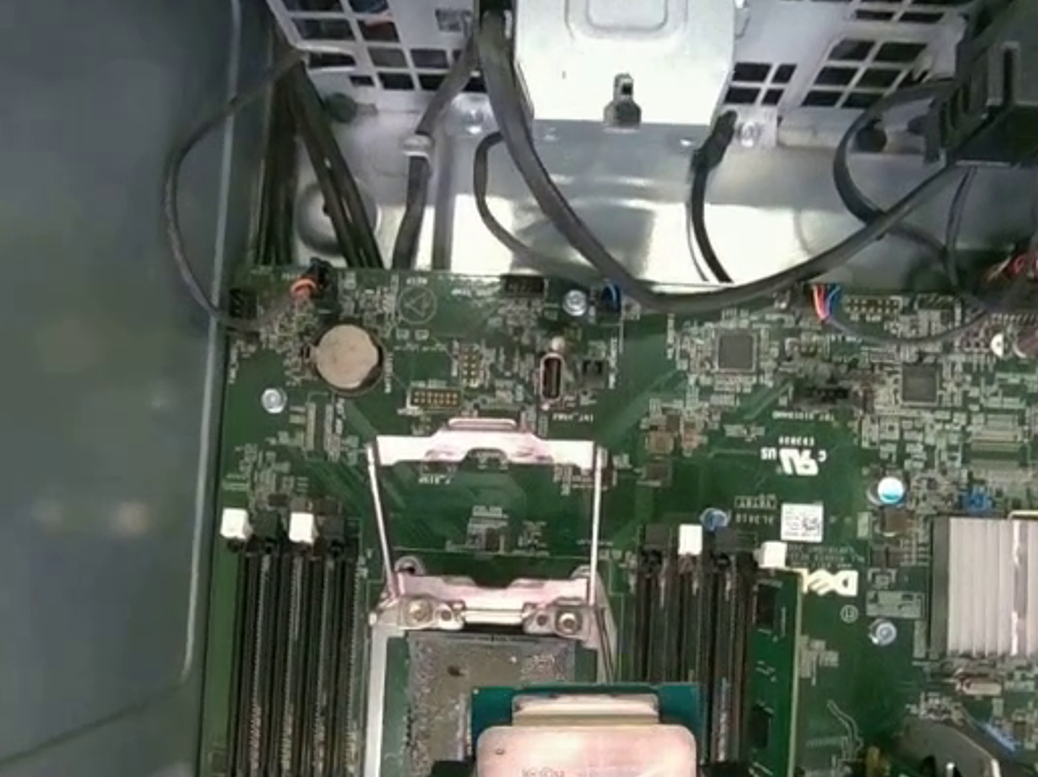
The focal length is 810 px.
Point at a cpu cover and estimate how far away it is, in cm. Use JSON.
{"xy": [488, 452], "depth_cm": 24.8}
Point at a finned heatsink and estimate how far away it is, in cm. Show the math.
Location: (1012, 587)
Edges: (1012, 516), (1012, 658)
Span in the image = 658 - 516 = 142 px
Physical span ≈ 4.2 cm
Distance = focal length * physical span / span in the image = 810 * 4.2 / 142 = 24.0 cm
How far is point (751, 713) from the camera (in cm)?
23.5
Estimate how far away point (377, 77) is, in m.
0.26
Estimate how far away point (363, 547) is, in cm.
25.2
